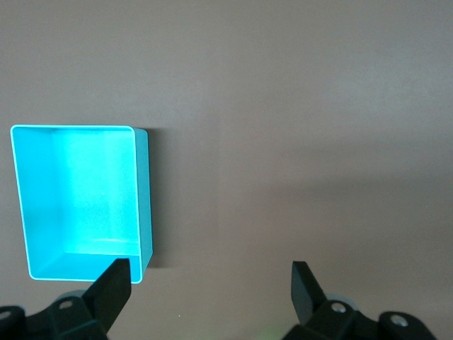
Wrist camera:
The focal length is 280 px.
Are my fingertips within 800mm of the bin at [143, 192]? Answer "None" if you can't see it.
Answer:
Yep.
